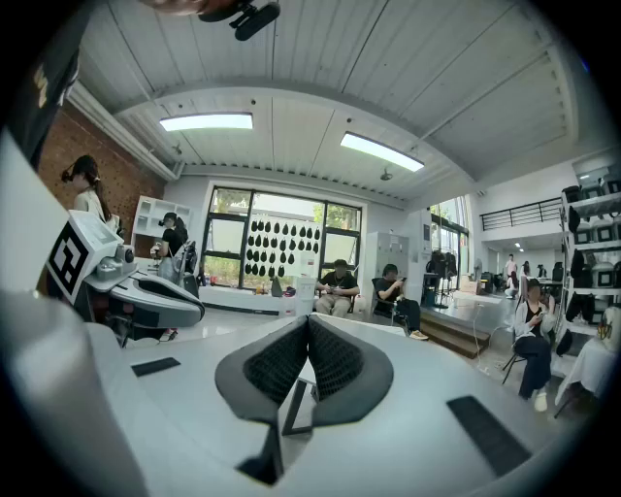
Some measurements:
The z-distance from the camera to the spot at (195,170) is 2.43m.
The difference in camera distance, the spot at (230,207) minus the spot at (213,147), is 1.00m.
From the viewpoint of this photo, the spot at (294,171) is 2.80m away.
Relative to the camera, the spot at (318,266) sits at a depth of 3.30m.
